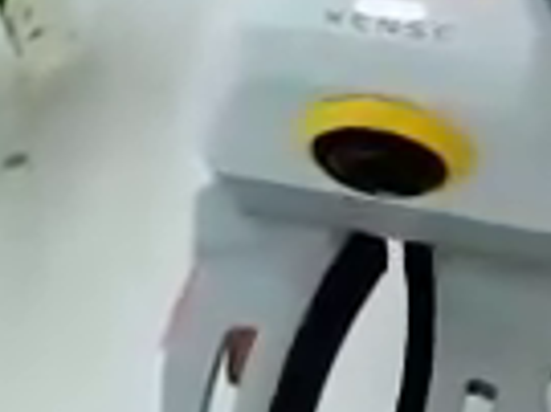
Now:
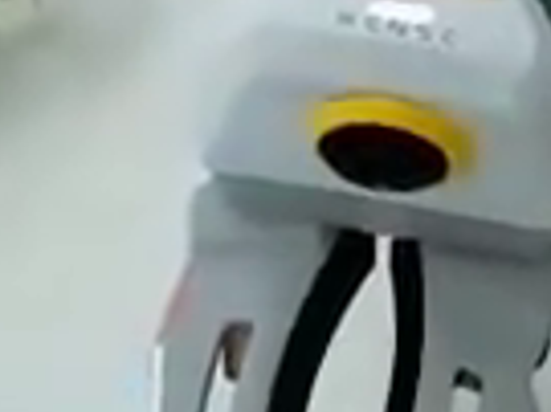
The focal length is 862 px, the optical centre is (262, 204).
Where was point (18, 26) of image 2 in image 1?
[56, 67]
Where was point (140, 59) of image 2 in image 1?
[196, 87]
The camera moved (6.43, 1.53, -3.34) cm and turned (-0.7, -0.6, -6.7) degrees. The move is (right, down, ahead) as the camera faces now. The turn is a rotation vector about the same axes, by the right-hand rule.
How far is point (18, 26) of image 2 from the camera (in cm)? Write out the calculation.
Match in image 1: (56, 67)
Lens distortion: too large to triangulate
Depth ≈ 74.3 cm
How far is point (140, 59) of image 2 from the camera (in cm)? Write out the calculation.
Match in image 1: (196, 87)
Lens distortion: small
With the camera's turn undone = (196, 87) rotated by (0.7, 0.6, 6.7) degrees = (220, 70)
Parallax in x = 220 − 140 = 80 px
Pixels from centre = 220 − 262 = -42 px
Depth = (focal length × move right − pixels from centre × move ahead) / parallax = (862 × 6.43 − (-42) × (-3.34)) / 80 = (5542.66 − 140.28) / 80 = 5402.38 / 80 = 67.5 cm
